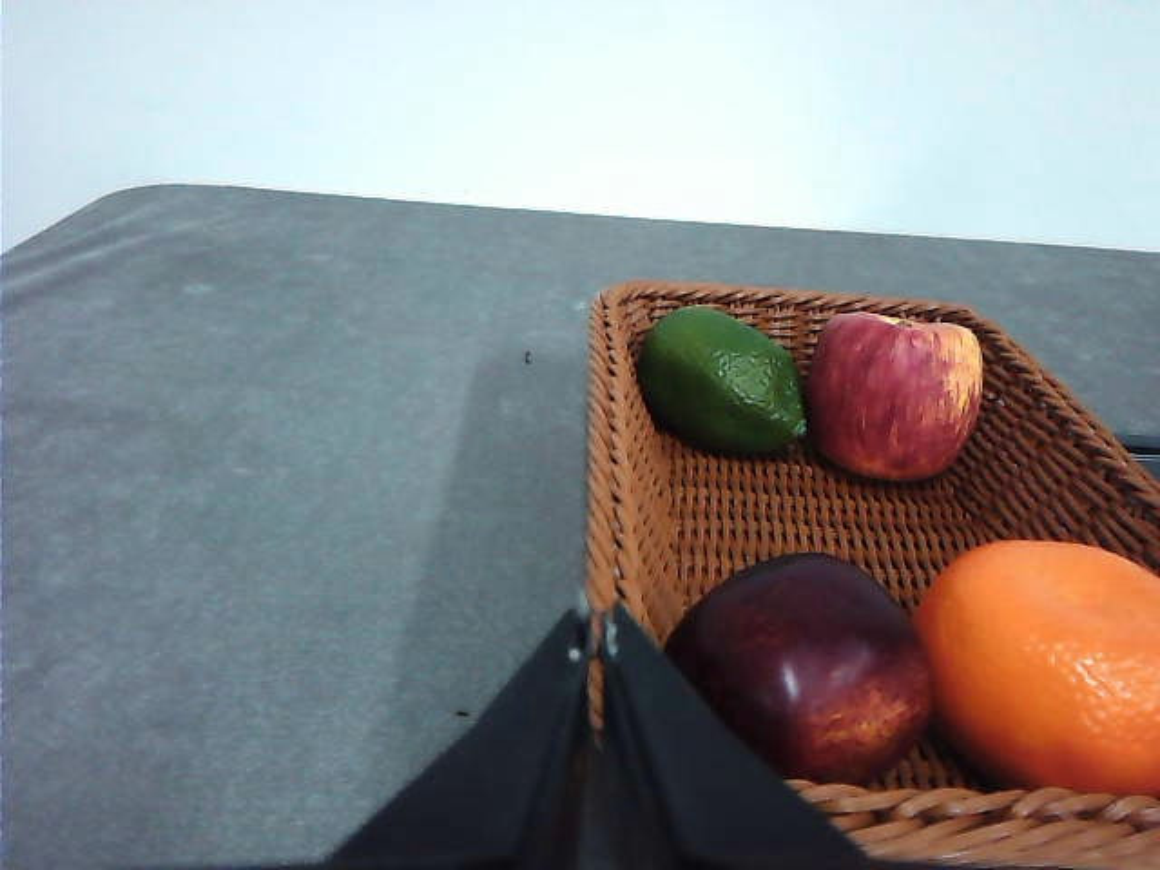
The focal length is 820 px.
How much distance lies between the red apple at [896, 385] and the green lime-like fruit at [718, 381], point to point? No need to be exact. Tell me briefly.
Answer:
I get 71 mm.
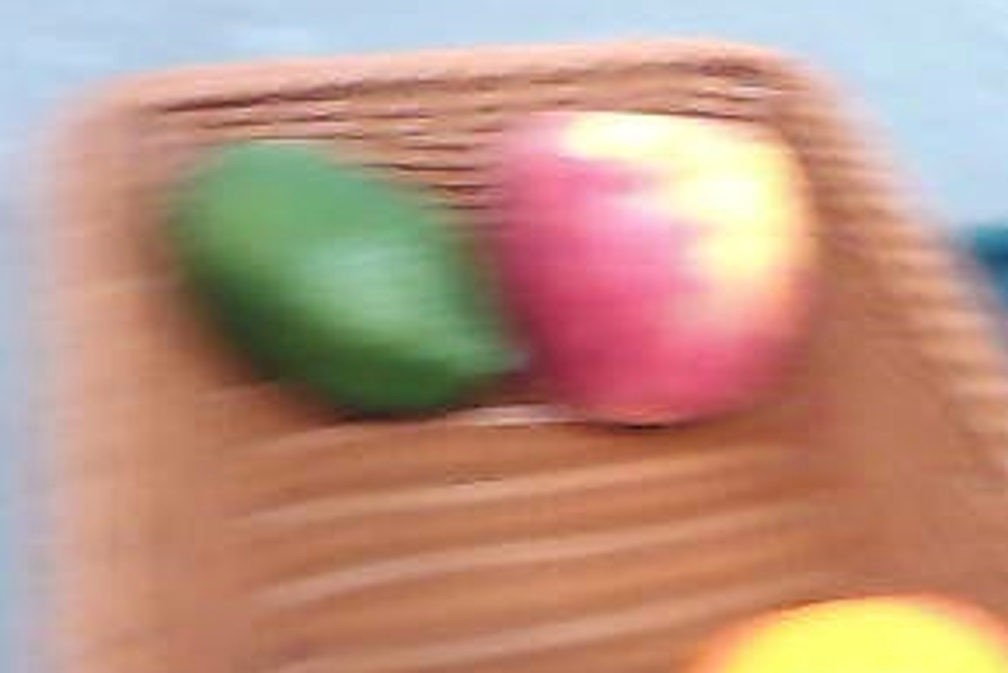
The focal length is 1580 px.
How much distance lies between the basket at [298, 587] and the green lime-like fruit at [336, 273], point to point? No need to be exact. Tell me briefly.
Answer:
I get 70 mm.
